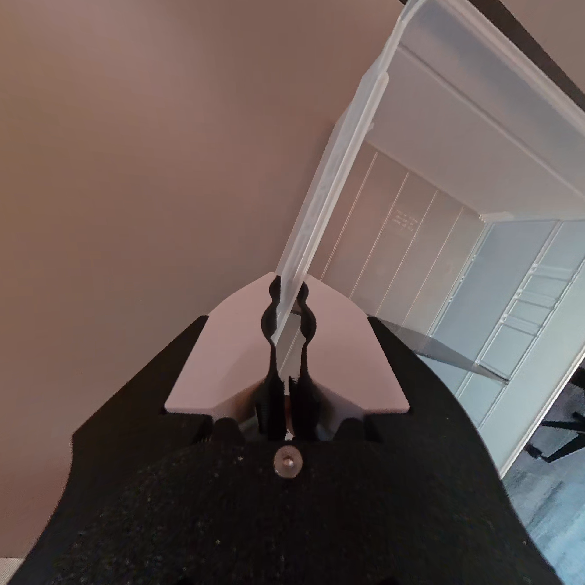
Q1. depth check: the spot at pixel 493,559 vs the spot at pixel 210,401, which is farther
Answer in a sentence.
A1. The spot at pixel 210,401, it's more distant.

Q2. depth check: the spot at pixel 359,372 vs the spot at pixel 325,53, which is farther
Answer in a sentence.
A2. The spot at pixel 325,53, it's more distant.

Q3. depth check: the spot at pixel 2,349 vs the spot at pixel 467,208, which is farther
Answer in a sentence.
A3. The spot at pixel 467,208, it's more distant.

Q4. How far off is the spot at pixel 325,53 from the spot at pixel 467,208? Measure in cm. Answer in a sentence.
A4. It comes to 18.0 centimetres.

Q5. Length of the straight line joining the spot at pixel 359,372 and the spot at pixel 493,559? Measure in cm. Tell me briefly.
A5. Roughly 4.1 centimetres.

Q6. What depth would a depth sensor at the camera report for the spot at pixel 61,60? Measure in cm. Tell me briefly.
A6. Somewhere near 14.8 centimetres.

